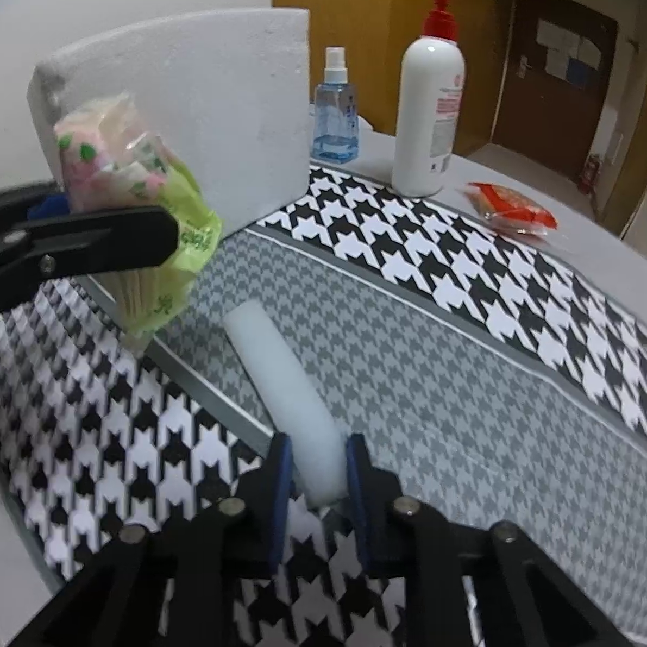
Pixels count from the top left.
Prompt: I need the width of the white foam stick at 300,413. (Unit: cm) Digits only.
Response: 2.2

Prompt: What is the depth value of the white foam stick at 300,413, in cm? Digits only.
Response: 13.2

